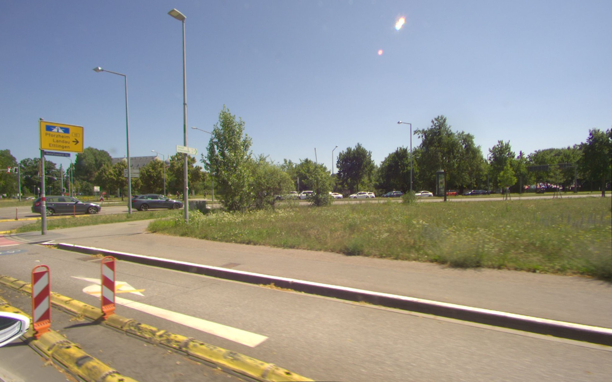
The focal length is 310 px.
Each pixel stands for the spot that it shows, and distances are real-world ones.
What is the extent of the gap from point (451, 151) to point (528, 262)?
36157mm

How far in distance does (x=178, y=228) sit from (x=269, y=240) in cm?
450

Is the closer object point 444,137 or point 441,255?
point 441,255

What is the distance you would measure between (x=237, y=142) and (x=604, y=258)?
1623cm

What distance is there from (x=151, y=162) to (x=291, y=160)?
3169cm

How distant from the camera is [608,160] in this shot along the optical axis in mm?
45994

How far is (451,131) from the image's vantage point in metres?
40.5

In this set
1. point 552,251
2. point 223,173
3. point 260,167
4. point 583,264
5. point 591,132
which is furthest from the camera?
point 591,132

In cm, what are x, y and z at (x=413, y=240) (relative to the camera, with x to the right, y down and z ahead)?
(255, 100, 744)

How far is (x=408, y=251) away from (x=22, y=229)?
1606 cm

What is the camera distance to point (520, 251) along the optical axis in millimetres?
6038

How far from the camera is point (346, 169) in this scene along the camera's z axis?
63663 mm

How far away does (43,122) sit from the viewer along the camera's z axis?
40.0 ft

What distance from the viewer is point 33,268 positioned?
6.67 metres

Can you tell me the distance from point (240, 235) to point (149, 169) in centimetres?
6889

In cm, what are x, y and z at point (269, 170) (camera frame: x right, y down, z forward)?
(-230, -162, 1968)

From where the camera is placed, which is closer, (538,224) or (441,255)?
(441,255)

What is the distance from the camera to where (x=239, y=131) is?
62.1ft

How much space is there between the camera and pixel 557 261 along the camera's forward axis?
567 centimetres

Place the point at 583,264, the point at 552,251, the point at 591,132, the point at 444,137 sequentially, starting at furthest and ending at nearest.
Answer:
the point at 591,132 > the point at 444,137 > the point at 552,251 > the point at 583,264

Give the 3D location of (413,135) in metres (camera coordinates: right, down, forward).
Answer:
(14.14, -7.80, 41.18)

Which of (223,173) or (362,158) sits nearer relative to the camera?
(223,173)

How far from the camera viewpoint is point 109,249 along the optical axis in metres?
8.44
